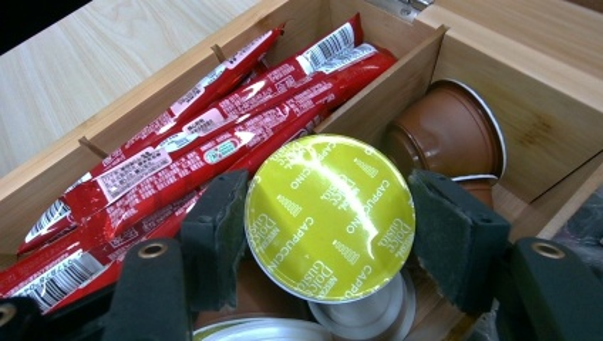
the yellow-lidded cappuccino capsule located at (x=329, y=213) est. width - 4.5 cm
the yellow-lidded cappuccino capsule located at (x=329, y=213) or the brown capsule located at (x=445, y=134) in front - the yellow-lidded cappuccino capsule
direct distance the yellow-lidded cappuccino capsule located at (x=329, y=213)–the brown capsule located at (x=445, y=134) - 7.1 cm
